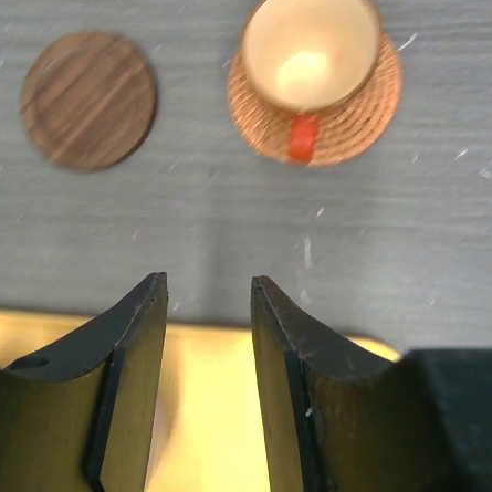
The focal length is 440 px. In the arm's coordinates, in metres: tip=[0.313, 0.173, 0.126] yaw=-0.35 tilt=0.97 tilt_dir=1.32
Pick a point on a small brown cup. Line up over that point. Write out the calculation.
Small brown cup: at (310, 46)
Going straight down, the gripper lands at: (237, 277)
Error right in the image ≈ 0.041 m
Error up in the image ≈ 0.111 m
Image right, in the arm's axes = (cos(yaw), sin(yaw)) = (cos(-0.35), sin(-0.35)) = (0.939, -0.343)
Image up, in the arm's axes = (-sin(yaw), cos(yaw)) = (0.343, 0.939)
Move = error right * image right + error up * image up = 0.041 * (0.939, -0.343) + 0.111 * (0.343, 0.939) = (0.077, 0.090) m
Target = tip + move = (0.313, 0.173) + (0.077, 0.090) = (0.390, 0.263) m
Length of the move = sqrt(0.077^2 + 0.090^2) = 0.118 m
Lined up before the move (within 0.02 m)? 0.118 >= 0.02, so no
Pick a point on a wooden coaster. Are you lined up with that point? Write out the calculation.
Wooden coaster: at (89, 98)
Going straight down, the gripper lands at: (237, 277)
Error right in the image ≈ -0.091 m
Error up in the image ≈ 0.112 m
Image right, in the arm's axes = (cos(yaw), sin(yaw)) = (cos(-0.35), sin(-0.35)) = (0.939, -0.343)
Image up, in the arm's axes = (-sin(yaw), cos(yaw)) = (0.343, 0.939)
Move = error right * image right + error up * image up = -0.091 * (0.939, -0.343) + 0.112 * (0.343, 0.939) = (-0.047, 0.136) m
Target = tip + move = (0.313, 0.173) + (-0.047, 0.136) = (0.266, 0.309) m
Length of the move = sqrt((-0.047)^2 + 0.136^2) = 0.144 m
Lined up (within 0.02 m)? 0.144 >= 0.02, so no
